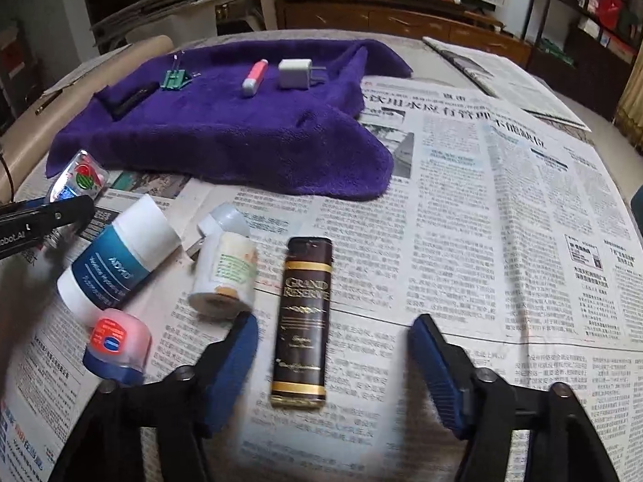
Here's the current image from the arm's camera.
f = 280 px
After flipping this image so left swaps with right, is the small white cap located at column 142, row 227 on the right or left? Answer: right
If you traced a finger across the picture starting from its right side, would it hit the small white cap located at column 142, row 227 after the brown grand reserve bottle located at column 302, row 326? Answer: yes
